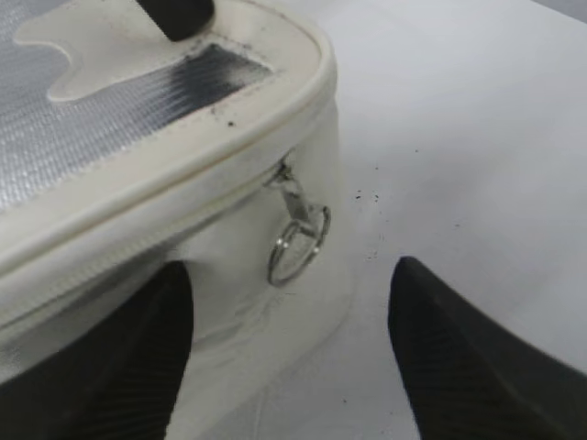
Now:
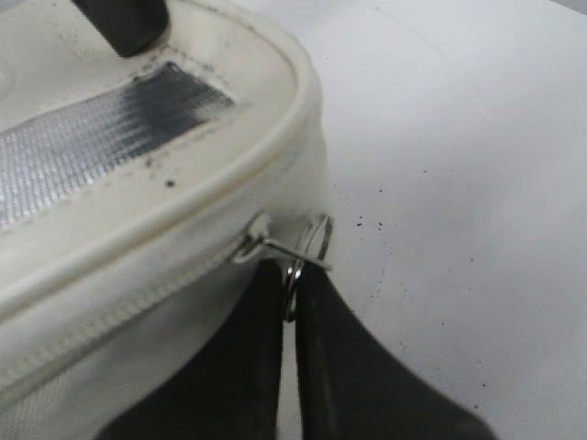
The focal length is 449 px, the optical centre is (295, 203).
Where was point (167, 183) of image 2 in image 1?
[229, 124]
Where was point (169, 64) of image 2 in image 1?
[212, 45]
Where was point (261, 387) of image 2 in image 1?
on the gripper
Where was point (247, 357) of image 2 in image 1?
on the gripper
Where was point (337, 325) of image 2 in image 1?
on the gripper
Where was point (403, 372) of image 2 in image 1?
on the gripper
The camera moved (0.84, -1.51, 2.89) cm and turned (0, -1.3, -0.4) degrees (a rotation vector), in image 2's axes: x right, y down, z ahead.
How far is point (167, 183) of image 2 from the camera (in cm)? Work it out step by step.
In image 1: (229, 124)
Lens distortion: small
Corrected for the turn = (229, 124) rotated by (0, 1.3, 0.4) degrees = (240, 124)
Parallax in x = 240 - 167 = 73 px
Pixels from centre = 240 - 295 = -55 px
Depth = (focal length * move right - pixels from centre * move ahead) / parallax = (449 * 0.84 - (-55) * 2.89) / 73 = (377.16 - (-158.95)) / 73 = 536.11 / 73 = 7.3 cm
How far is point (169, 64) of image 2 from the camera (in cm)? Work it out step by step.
In image 1: (212, 45)
Lens distortion: small
Corrected for the turn = (212, 45) rotated by (0, 1.3, 0.4) degrees = (224, 45)
Parallax in x = 224 - 169 = 55 px
Pixels from centre = 224 - 295 = -71 px
Depth = (focal length * move right - pixels from centre * move ahead) / parallax = (449 * 0.84 - (-71) * 2.89) / 55 = (377.16 - (-205.19)) / 55 = 582.35 / 55 = 10.6 cm
